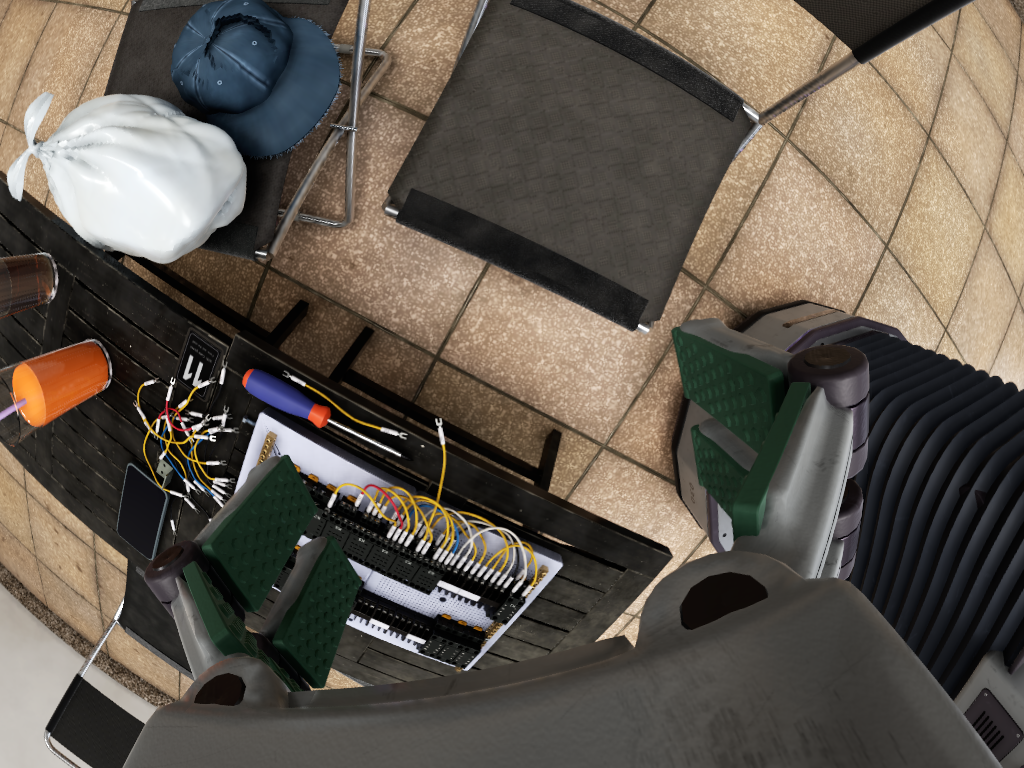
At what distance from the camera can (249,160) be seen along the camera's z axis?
1.623ft

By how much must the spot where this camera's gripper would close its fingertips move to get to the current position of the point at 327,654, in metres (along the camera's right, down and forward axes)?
(-0.046, 0.048, -0.024)

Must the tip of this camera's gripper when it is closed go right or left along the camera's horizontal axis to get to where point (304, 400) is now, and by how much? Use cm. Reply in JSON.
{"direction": "left", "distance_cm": 20.1}

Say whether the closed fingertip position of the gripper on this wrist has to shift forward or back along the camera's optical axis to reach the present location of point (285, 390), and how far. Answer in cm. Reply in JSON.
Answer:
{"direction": "forward", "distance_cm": 28.5}

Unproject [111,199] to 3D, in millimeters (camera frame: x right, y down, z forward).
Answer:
(-425, -196, 326)

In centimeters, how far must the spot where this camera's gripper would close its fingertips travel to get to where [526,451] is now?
84.3

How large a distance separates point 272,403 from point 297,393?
0.091ft

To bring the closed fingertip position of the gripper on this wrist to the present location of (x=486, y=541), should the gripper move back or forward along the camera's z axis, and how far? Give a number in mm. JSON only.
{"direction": "forward", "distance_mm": 350}

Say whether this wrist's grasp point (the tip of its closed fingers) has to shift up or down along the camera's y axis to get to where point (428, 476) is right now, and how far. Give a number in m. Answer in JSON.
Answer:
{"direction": "down", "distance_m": 0.072}

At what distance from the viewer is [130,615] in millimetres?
750

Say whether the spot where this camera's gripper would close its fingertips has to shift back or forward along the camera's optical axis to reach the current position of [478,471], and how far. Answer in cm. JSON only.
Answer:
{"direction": "forward", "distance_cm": 34.2}

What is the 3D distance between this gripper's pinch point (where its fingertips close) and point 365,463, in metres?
0.37

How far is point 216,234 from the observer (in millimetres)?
517

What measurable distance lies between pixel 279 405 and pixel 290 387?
0.069ft

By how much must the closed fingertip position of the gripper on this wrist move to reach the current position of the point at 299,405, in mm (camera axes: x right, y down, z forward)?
(-204, -4, 288)

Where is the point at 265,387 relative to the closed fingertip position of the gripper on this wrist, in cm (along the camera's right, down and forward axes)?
(-23.7, -2.2, 27.6)

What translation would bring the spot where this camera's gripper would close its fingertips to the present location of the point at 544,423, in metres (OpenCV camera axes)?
(0.071, 0.056, 0.816)

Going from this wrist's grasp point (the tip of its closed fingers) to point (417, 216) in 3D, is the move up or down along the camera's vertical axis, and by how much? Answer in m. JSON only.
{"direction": "up", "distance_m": 0.231}

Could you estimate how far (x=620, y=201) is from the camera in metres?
0.54

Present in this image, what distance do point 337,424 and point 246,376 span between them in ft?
0.35
